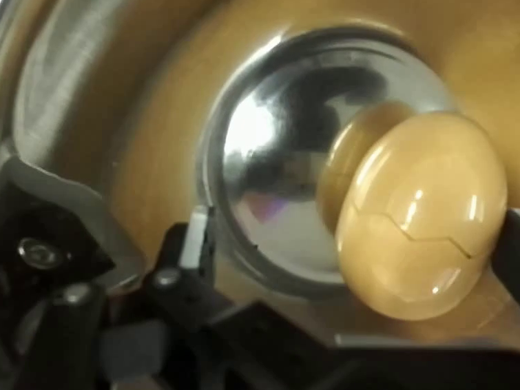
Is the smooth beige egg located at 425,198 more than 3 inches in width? No
